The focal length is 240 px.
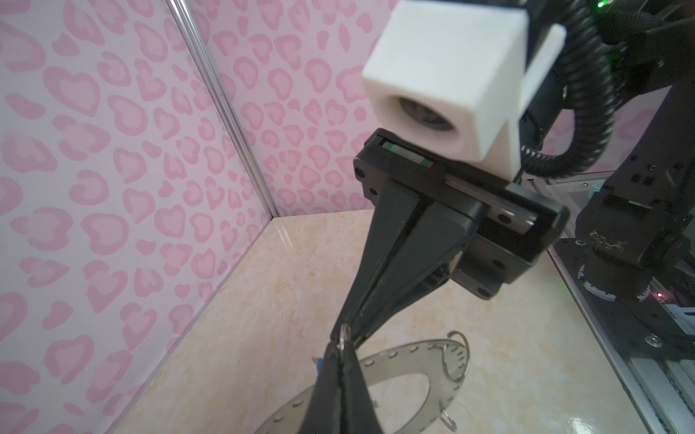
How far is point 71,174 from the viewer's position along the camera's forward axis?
408 millimetres

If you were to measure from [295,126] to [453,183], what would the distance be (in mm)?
656

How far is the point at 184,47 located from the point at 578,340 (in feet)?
3.10

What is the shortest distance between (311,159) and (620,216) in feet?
2.12

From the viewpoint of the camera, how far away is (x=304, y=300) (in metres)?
0.51

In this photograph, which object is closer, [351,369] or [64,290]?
[351,369]

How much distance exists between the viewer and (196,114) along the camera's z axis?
0.64 m

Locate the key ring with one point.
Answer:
(413, 359)

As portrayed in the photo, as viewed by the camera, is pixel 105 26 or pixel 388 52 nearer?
pixel 388 52

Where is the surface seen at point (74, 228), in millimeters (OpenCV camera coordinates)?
(-443, 19, 406)

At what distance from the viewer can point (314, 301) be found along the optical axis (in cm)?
50.2

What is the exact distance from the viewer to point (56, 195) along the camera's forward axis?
0.39 m

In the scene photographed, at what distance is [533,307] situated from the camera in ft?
1.23

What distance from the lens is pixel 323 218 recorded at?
747mm

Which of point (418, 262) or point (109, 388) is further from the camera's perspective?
point (109, 388)

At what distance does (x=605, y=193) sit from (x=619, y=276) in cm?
10.7

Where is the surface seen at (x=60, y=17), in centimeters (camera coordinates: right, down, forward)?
(-46.6, -31.2, 40.5)

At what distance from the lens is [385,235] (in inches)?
4.68
